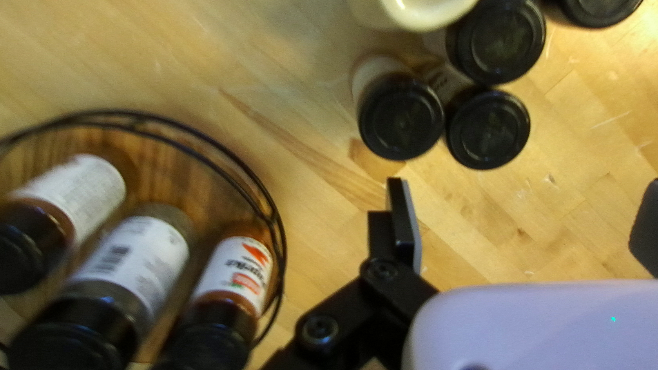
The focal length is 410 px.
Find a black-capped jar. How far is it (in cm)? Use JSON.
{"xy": [400, 111], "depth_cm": 20.6}
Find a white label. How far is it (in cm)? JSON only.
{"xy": [139, 258], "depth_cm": 24.8}
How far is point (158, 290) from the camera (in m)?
0.244
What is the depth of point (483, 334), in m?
0.072
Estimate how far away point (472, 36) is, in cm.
19.4
